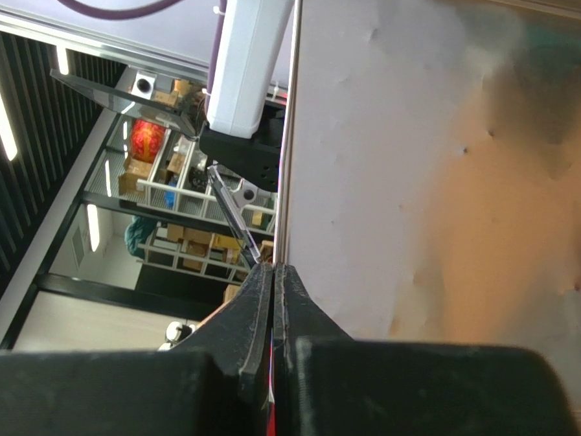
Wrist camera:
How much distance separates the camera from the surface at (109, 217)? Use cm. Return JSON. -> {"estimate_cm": 413.0}
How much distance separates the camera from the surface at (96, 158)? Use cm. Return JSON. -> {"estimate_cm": 410.5}
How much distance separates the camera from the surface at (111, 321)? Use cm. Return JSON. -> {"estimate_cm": 385.6}
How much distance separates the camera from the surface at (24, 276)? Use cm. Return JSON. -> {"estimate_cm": 368.9}
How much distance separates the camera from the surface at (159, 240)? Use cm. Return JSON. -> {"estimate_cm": 418.7}
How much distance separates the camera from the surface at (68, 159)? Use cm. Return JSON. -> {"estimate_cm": 415.6}
